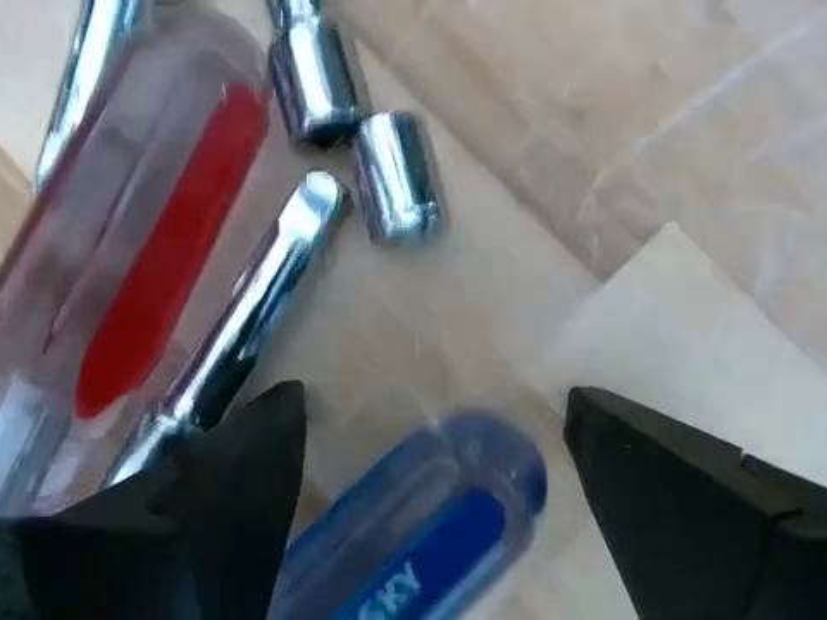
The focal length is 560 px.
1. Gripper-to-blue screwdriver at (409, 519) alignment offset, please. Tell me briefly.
Roughly 0.7 cm left and 1.5 cm down.
